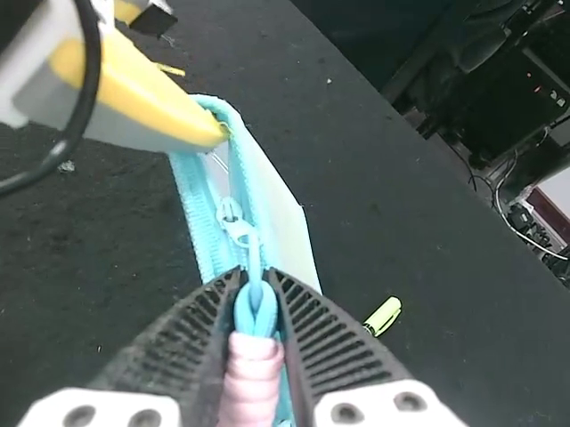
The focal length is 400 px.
lens-to-point at 70,174 distance:
0.30m
lens-to-point at 181,214 distance:
0.31m
lens-to-point at 299,20 distance:
0.46m
lens-to-point at 48,366 distance:
0.25m
lens-to-point at 154,219 distance:
0.30m
lens-to-point at 104,282 distance:
0.28m
the point at 225,345 range from camera:
0.11m
